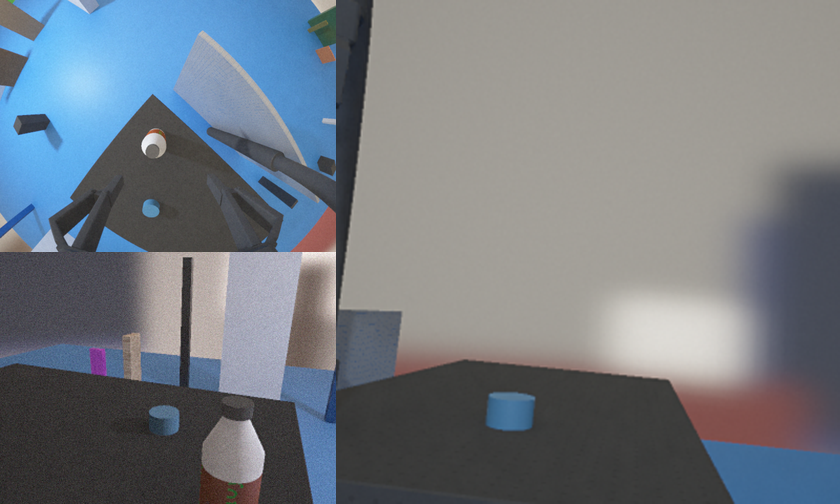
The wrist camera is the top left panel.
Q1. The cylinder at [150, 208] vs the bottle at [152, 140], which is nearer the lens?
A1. the bottle

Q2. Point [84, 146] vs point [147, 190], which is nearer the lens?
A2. point [147, 190]

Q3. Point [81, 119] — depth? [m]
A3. about 1.39 m

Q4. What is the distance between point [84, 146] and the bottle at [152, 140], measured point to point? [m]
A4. about 1.41 m

